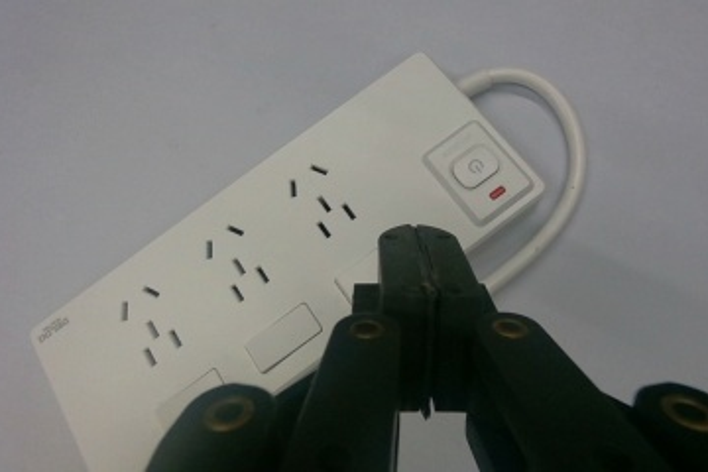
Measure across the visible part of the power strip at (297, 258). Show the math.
Physical size ≈ 21.1 cm
Opposite edges: (69, 424), (486, 122)
Apparent size = sqrt((486 - 69)^2 + (424 - 122)^2) = 515 px
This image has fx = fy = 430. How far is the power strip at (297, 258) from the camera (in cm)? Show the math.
Depth = focal length * physical size / apparent size = 430 * 21.1 / 515 = 17.6 cm
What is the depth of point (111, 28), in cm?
25.1
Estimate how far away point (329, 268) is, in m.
0.172
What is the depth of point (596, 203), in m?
0.187
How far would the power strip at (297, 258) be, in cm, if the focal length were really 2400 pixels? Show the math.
Depth = focal length * physical size / apparent size = 2400 * 21.1 / 515 = 98.3 cm
